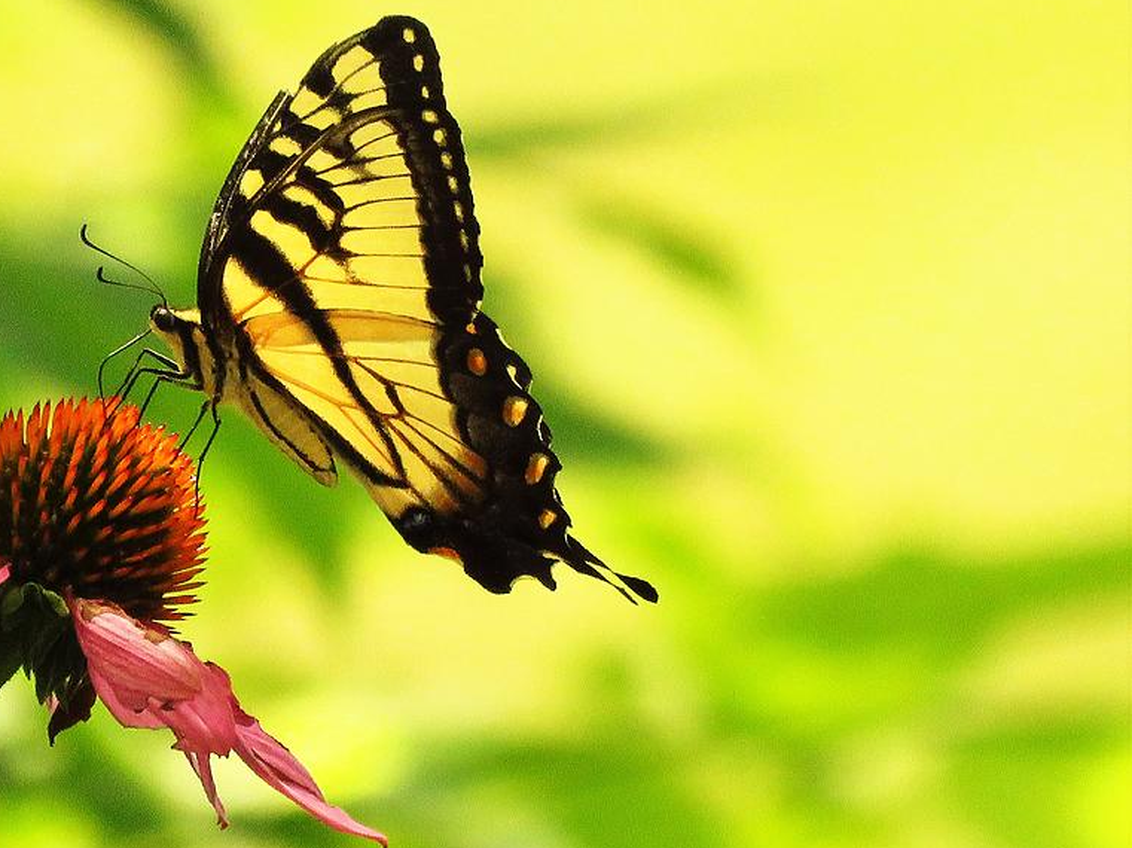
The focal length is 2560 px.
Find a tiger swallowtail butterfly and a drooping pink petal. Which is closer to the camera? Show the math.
Tiger swallowtail butterfly: pixel (378, 316), depth ≈ 36.4 cm
Drooping pink petal: pixel (192, 708), depth ≈ 28.4 cm
Comparison: 28.4 < 36.4
Closer to the camera: drooping pink petal
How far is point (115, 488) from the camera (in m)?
0.325
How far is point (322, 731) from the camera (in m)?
0.488
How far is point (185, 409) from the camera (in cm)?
39.9
